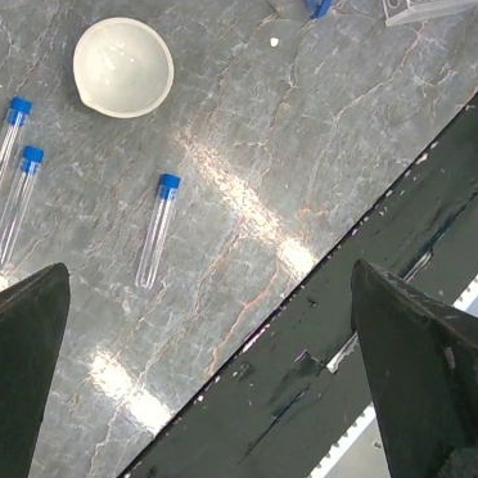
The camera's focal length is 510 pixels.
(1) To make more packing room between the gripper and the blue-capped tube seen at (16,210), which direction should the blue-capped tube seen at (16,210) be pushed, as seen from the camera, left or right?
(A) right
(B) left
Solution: B
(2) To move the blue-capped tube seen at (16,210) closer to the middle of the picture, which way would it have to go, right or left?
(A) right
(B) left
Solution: A
